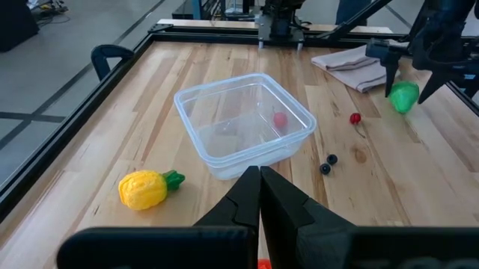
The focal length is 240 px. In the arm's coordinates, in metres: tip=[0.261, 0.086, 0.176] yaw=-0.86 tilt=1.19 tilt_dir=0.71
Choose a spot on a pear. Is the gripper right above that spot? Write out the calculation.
Pear: at (405, 97)
Going straight down, the gripper lands: below the picture
Error right in the picture: about 0.287 m
Error up in the picture: about 0.306 m
Picture right, in the arm's axes = (cos(yaw), sin(yaw)) = (cos(-0.86), sin(-0.86)) = (0.652, -0.758)
Picture up, in the arm's axes = (-sin(yaw), cos(yaw)) = (0.758, 0.652)
Move = error right * picture right + error up * picture up = 0.287 * (0.652, -0.758) + 0.306 * (0.758, 0.652) = (0.419, -0.018) m
New position = tip + move = (0.261, 0.086) + (0.419, -0.018) = (0.680, 0.068) m
Length of the move = sqrt(0.419^2 + (-0.018)^2) = 0.419 m
Lined up (within 0.02 m)? 0.419 >= 0.02, so no
